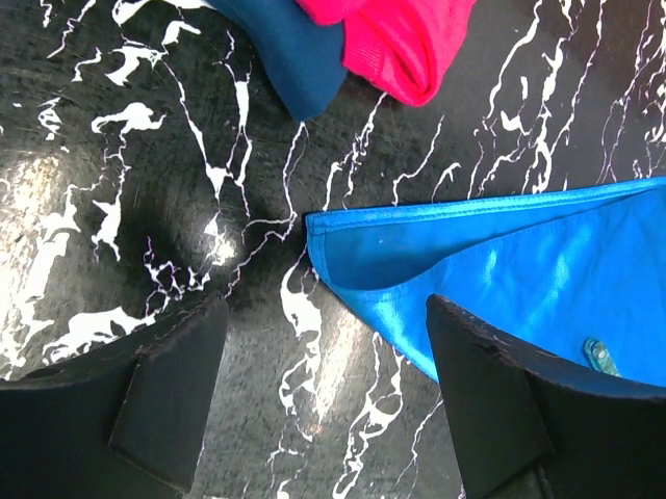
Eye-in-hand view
**What's the approach-axis offset to the red cloth @ (403,44) from the fingertips, in cm? Use a full sentence.**
Counting only the direction the gripper points, the red cloth @ (403,44) is ahead of the jaw tips by 8.5 cm.

**How much approach distance remains between the fingertips and the darker blue cloth @ (560,269), in cm? Use a full sentence.**
The remaining forward travel before the fingers are even with the darker blue cloth @ (560,269) is 7.6 cm.

**L/R offset to the red cloth @ (403,44) from the tips, in cm? Use a full sentence.**
The left/right displacement of the red cloth @ (403,44) relative to the tool tip is 2.9 cm right.

**Before grasping the darker blue cloth @ (560,269), does the gripper need to go left? (Y/N)**
N.

